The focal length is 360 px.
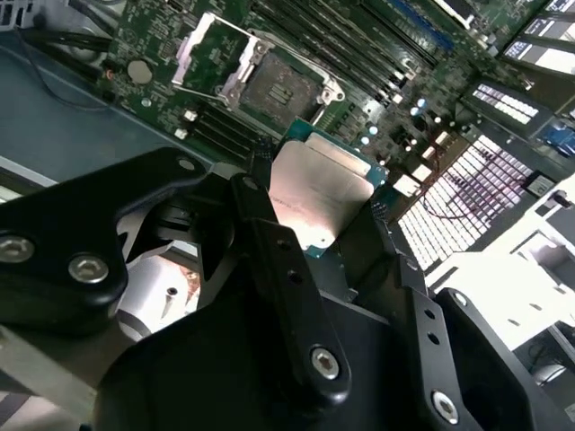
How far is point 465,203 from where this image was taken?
0.935 ft

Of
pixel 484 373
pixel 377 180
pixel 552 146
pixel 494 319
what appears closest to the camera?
pixel 484 373

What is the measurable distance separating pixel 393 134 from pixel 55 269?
333 mm

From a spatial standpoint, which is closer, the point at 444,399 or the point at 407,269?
the point at 444,399

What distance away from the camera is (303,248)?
15.8cm

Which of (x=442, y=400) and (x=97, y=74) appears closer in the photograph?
(x=442, y=400)

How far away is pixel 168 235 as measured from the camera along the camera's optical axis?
10.2 cm

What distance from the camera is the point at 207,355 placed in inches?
2.46

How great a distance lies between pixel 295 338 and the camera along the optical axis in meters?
0.063

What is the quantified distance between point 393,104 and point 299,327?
309 millimetres

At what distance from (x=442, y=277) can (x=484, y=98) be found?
0.158 metres

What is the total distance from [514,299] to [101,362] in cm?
58.7

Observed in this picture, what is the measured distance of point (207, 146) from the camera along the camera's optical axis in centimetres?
34.8

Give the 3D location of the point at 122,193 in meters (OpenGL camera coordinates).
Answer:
(-0.038, 0.005, -0.083)

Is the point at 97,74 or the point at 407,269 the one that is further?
the point at 97,74

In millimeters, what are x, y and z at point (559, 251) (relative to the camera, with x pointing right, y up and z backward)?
(352, -49, -454)

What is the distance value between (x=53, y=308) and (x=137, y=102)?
309 mm

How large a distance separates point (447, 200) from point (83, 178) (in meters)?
0.293

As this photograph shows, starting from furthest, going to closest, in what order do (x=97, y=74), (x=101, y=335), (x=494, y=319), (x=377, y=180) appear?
(x=494, y=319) > (x=97, y=74) > (x=377, y=180) > (x=101, y=335)

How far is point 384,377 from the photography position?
7.4 cm

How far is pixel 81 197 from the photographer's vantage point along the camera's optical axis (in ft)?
0.250

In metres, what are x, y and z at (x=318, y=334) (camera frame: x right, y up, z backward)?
(0.006, -0.023, -0.067)

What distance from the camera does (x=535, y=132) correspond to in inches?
9.39
